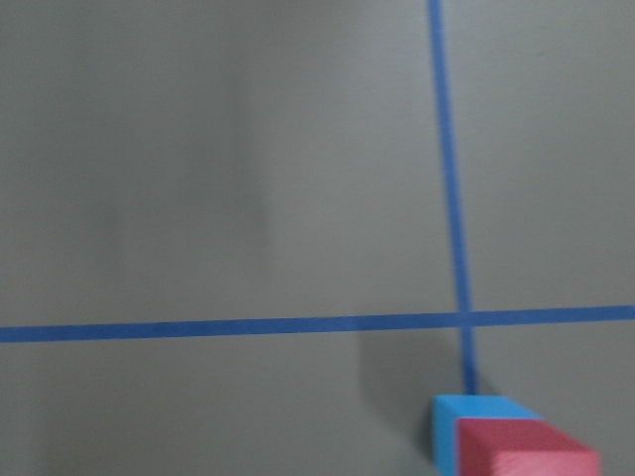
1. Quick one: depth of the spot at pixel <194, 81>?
315 millimeters
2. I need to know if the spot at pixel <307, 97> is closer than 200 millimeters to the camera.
nope
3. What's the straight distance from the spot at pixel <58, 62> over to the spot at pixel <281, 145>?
161 millimeters
